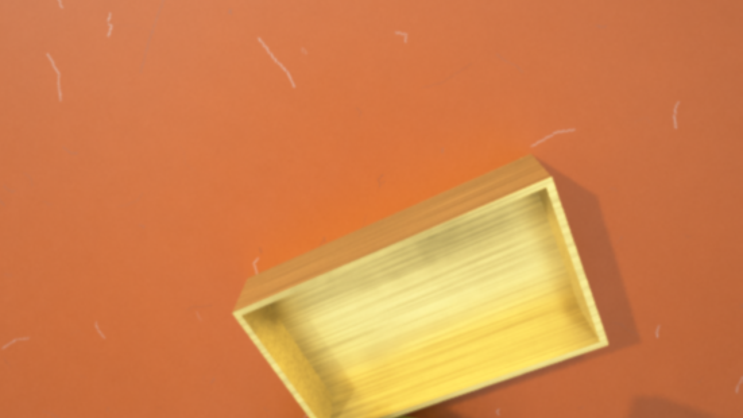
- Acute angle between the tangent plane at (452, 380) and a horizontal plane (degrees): 90
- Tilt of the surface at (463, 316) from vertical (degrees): 90
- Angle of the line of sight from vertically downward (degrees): 23
